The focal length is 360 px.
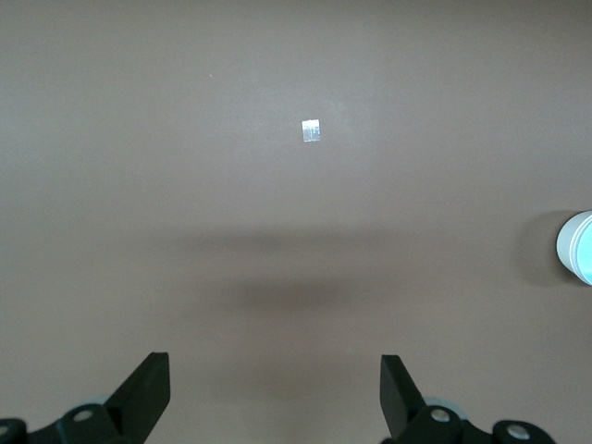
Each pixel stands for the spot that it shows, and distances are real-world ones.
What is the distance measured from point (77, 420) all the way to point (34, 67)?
0.576 meters

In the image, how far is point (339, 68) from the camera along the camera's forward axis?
1.650 ft

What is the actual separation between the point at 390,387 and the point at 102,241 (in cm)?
53.8

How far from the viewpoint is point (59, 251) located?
552mm

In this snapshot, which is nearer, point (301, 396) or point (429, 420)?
point (429, 420)

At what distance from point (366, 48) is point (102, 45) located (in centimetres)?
36.9

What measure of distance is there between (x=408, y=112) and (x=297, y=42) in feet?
0.608

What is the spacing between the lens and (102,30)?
0.491 metres

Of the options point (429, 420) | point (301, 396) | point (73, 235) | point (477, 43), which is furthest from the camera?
point (301, 396)

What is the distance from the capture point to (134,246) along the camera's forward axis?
1.809 feet

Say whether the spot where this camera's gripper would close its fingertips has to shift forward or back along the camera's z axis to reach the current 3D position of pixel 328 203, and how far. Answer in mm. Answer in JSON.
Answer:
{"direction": "forward", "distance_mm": 376}

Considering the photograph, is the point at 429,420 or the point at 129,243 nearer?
the point at 429,420

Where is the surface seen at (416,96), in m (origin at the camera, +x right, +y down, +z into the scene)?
(0.169, -0.185, 0.511)

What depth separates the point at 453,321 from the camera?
1.896ft

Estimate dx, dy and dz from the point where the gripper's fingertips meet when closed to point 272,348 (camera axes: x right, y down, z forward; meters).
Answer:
(-0.033, 0.137, 0.419)

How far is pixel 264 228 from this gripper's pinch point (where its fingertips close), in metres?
0.389

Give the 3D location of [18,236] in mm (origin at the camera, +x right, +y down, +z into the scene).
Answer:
(-431, 16, 547)

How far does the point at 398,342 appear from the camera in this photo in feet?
1.912

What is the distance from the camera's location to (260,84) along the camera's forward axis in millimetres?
506

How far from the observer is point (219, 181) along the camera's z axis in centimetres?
53.3

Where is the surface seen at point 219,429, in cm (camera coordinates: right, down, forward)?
(-13.7, 35.2, 61.4)

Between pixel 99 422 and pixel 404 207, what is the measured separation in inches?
19.62

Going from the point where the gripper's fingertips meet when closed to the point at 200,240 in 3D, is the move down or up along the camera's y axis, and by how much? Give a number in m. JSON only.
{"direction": "up", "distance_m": 0.039}

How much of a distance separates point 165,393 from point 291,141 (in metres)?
0.424

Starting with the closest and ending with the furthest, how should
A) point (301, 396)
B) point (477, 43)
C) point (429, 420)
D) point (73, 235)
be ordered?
point (429, 420) < point (477, 43) < point (73, 235) < point (301, 396)

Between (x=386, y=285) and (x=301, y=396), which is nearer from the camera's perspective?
(x=386, y=285)

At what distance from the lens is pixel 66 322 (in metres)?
0.575
